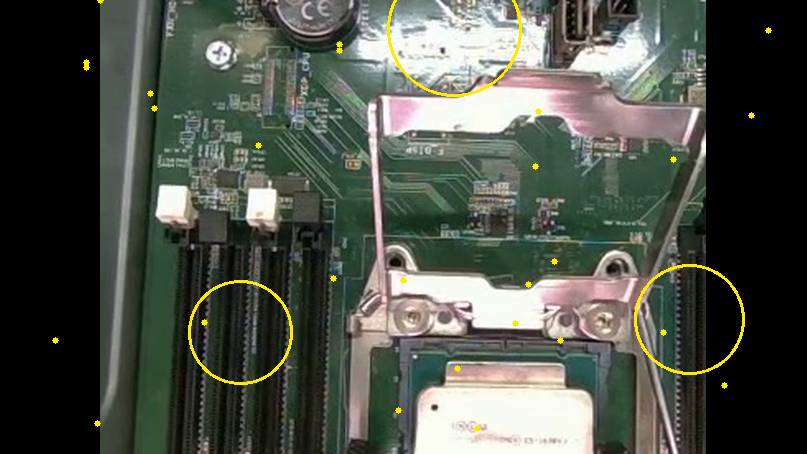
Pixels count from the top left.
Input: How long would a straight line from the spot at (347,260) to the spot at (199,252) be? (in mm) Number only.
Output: 36
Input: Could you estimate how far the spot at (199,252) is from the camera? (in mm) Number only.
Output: 163
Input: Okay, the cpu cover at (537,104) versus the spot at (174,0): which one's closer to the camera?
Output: cpu cover at (537,104)
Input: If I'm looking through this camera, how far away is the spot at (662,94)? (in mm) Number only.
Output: 163
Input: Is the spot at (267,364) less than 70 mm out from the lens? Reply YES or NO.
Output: NO.
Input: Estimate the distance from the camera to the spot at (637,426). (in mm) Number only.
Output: 158
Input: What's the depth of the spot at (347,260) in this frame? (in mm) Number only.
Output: 166
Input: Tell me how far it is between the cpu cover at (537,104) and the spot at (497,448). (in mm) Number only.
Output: 85
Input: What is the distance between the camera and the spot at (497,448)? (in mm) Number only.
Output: 154
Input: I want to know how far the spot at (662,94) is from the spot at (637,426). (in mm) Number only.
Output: 84
